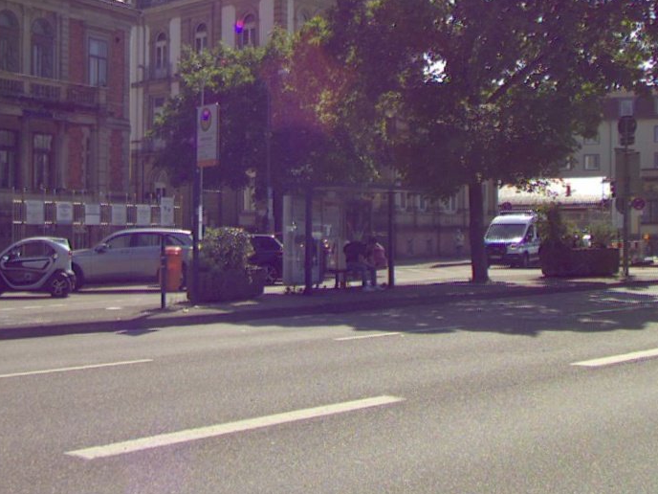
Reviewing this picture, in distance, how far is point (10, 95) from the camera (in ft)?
105

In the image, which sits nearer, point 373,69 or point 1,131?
point 373,69

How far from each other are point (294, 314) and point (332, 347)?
5668mm

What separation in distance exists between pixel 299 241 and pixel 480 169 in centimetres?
607

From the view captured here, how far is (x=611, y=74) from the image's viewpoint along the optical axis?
2320 centimetres

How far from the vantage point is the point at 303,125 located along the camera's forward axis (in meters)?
48.9

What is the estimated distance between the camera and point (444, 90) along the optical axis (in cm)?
2446

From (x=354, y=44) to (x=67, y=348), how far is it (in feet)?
50.1

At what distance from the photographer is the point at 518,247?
1736 inches

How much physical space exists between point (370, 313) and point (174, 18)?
150 feet

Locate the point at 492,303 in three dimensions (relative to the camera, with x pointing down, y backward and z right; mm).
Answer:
(1047, -19647, 3119)

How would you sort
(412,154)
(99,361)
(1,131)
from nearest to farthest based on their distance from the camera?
(99,361)
(412,154)
(1,131)

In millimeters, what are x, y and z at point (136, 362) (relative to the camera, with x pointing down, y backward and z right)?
(1193, -10003, -2065)

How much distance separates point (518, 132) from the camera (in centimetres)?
2451

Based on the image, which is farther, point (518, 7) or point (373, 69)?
point (373, 69)

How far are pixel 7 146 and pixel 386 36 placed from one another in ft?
59.2

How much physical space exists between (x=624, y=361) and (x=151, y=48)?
177 feet

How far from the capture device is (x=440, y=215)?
54.1 m

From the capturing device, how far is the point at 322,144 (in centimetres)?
4395

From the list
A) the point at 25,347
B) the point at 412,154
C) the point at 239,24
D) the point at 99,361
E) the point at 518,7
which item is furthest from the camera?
the point at 239,24

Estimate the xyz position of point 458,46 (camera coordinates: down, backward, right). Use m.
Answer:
(-4.53, -22.95, 2.95)

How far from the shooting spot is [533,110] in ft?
88.4

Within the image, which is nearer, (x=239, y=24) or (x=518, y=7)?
(x=518, y=7)
